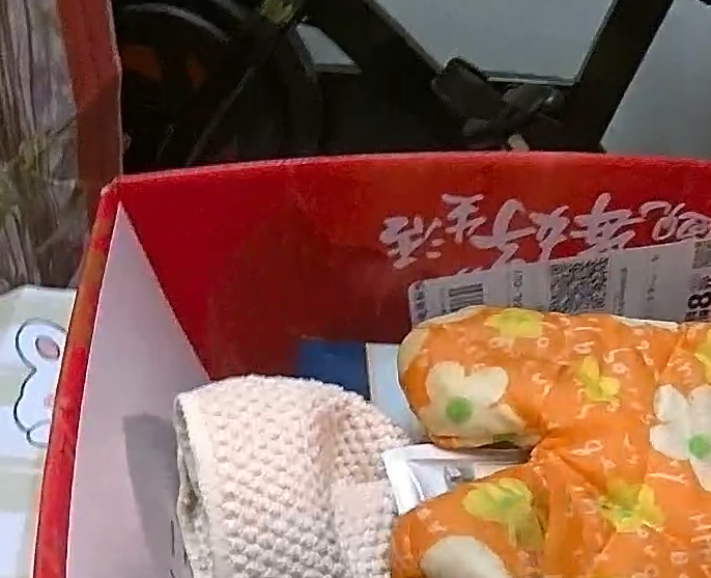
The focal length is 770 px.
**Could you figure out which of the spot at pixel 191,192 and the spot at pixel 332,543 is farther away?**
the spot at pixel 191,192

**At what distance from the camera does the spot at pixel 84,571 appear?**
5.7 inches

**Which of the spot at pixel 272,63 and the spot at pixel 631,458 is the camera farther from?**
the spot at pixel 272,63

**Give me the depth of the spot at pixel 47,567.**
5.4 inches

